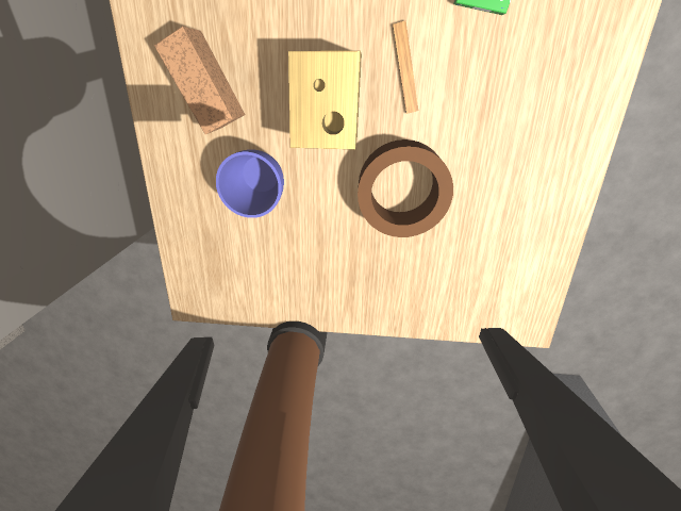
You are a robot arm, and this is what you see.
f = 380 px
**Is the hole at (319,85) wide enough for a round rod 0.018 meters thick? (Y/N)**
N

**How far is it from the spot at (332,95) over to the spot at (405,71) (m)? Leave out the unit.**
0.107

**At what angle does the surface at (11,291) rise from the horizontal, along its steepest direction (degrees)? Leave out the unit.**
90

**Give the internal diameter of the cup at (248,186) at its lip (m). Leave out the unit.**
0.071

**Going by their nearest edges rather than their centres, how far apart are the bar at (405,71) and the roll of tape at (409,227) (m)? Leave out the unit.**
0.030

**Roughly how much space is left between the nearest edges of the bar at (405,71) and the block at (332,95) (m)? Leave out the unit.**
0.037

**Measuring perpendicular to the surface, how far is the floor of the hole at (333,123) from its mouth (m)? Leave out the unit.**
0.024

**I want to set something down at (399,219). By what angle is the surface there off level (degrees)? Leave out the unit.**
89

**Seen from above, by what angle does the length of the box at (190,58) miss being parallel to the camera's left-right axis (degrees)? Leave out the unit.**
65

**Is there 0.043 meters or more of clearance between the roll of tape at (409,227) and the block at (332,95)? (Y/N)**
N

